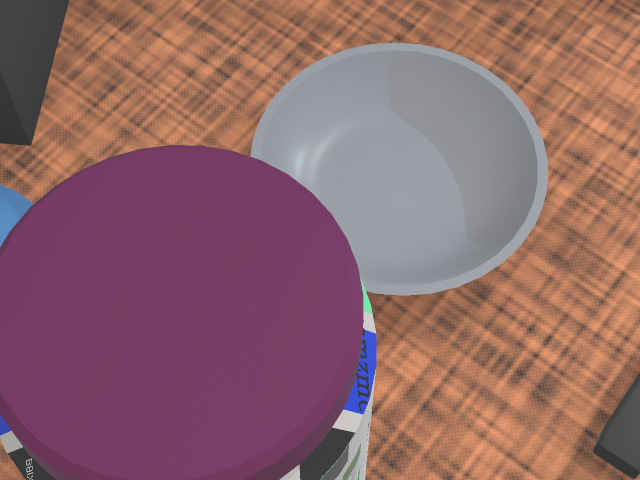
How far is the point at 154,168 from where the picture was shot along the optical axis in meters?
0.223

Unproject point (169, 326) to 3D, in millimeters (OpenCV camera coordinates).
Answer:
(-27, 16, 207)

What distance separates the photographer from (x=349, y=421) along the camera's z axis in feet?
0.714

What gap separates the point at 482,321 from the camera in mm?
335

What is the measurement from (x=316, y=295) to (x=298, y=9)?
0.661 ft

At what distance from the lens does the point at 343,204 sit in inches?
13.77

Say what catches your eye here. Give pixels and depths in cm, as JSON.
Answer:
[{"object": "bowl", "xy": [411, 161], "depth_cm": 35.7}]

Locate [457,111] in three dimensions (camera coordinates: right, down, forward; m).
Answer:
(0.043, -0.040, 0.362)

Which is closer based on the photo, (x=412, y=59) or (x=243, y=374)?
(x=243, y=374)

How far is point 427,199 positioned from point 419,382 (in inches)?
2.29

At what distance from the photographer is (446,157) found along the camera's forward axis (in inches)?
14.08

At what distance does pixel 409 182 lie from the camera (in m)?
0.353

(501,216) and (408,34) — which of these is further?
(408,34)

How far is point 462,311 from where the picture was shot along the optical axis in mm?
337

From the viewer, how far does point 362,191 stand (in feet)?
1.155

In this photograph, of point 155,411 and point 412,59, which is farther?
point 412,59
